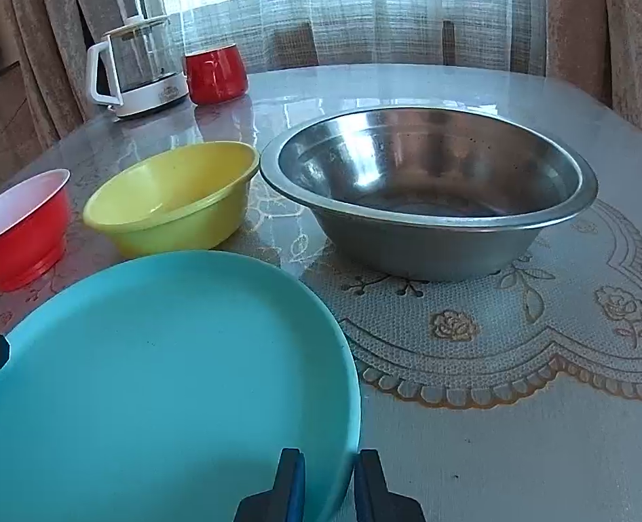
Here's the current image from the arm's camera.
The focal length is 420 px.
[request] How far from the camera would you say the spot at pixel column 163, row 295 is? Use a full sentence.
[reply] The spot at pixel column 163, row 295 is at a depth of 20.5 cm.
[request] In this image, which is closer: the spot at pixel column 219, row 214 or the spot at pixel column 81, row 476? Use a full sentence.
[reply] Of the spot at pixel column 219, row 214 and the spot at pixel column 81, row 476, nearest the camera position is the spot at pixel column 81, row 476.
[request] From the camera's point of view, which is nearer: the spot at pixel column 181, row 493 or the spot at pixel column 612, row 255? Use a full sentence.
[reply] Looking at the spot at pixel column 181, row 493 and the spot at pixel column 612, row 255, what sits nearer the lens is the spot at pixel column 181, row 493.
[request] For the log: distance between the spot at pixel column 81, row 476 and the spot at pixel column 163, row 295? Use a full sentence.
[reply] In the real scene, the spot at pixel column 81, row 476 and the spot at pixel column 163, row 295 are separated by 10.1 cm, point to point.
